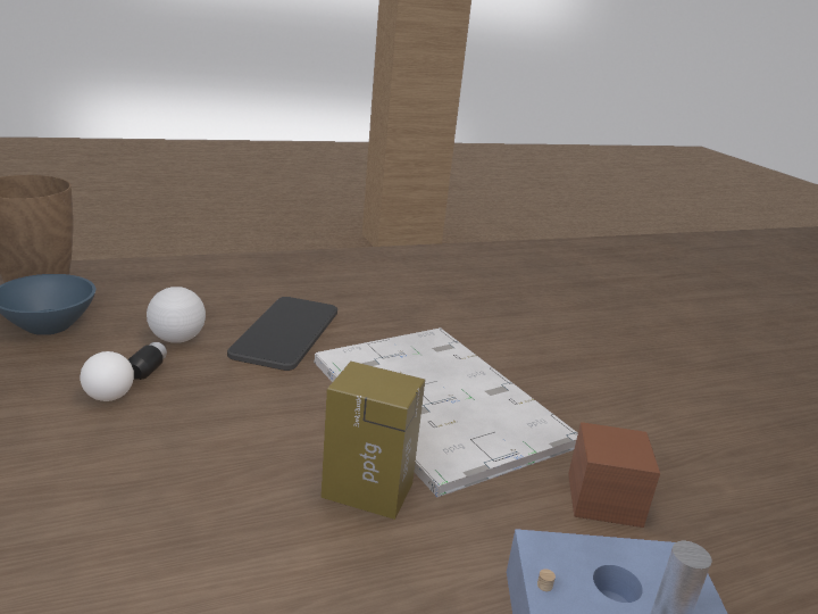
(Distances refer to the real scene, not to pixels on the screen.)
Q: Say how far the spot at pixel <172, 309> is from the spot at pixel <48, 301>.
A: 6.4 in
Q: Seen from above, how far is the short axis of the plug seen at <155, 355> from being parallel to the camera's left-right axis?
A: 9°
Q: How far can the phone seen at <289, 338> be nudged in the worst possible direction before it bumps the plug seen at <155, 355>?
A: 2.3 in
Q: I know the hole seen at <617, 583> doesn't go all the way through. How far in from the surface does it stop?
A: 0.8 in
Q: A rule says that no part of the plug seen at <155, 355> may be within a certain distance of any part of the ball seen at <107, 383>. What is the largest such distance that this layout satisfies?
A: 0.3 in
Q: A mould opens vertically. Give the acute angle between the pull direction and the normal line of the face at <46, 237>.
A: 85°
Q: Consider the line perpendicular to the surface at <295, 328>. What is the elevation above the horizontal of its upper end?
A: 90°
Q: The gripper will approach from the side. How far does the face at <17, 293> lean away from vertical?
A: 32°
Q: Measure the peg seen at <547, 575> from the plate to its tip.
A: 0.3 in
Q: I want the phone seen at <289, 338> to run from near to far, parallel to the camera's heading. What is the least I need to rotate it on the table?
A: 10°
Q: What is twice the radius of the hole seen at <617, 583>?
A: 1.2 in
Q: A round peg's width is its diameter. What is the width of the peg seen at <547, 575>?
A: 0.4 in
